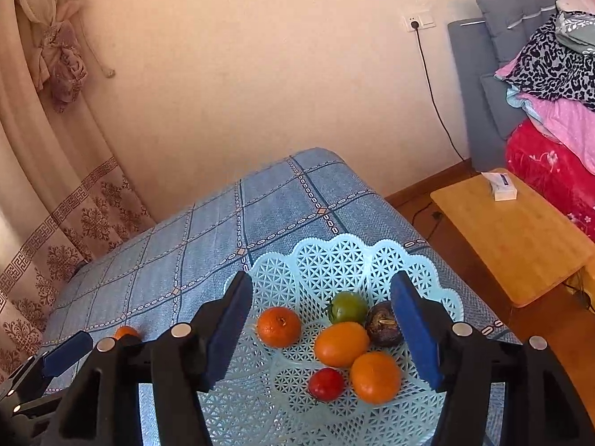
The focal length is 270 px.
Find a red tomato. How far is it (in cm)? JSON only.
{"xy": [326, 382], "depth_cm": 17.0}
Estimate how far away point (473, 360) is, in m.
0.060
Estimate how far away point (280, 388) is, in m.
0.195
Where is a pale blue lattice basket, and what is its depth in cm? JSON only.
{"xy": [345, 258], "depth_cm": 25.6}
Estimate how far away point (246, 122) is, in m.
1.106
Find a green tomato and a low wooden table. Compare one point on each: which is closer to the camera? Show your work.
Green tomato: at (347, 306), depth ~ 21.5 cm
Low wooden table: at (514, 240), depth ~ 70.0 cm
Comparison: 21.5 < 70.0
Closer: green tomato
